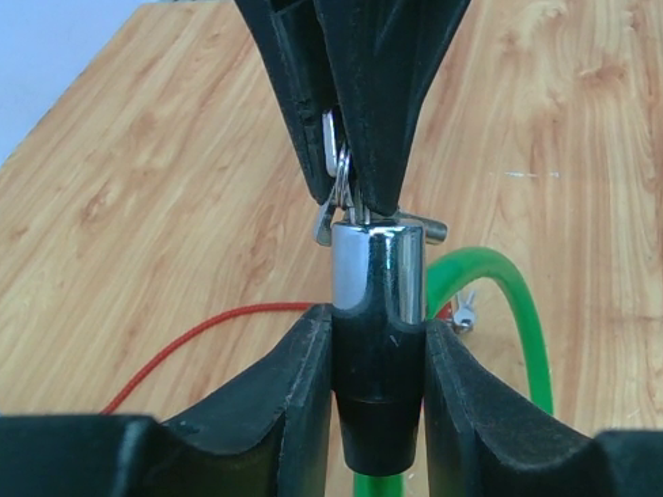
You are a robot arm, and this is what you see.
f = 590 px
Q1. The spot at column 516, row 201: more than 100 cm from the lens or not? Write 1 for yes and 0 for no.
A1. 0

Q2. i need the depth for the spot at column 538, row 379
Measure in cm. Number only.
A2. 28.4

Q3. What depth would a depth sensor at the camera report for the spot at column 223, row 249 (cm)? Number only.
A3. 48.9

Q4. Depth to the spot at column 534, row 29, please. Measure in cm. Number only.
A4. 58.3

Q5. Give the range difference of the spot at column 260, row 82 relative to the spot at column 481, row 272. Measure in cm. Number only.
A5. 43.3

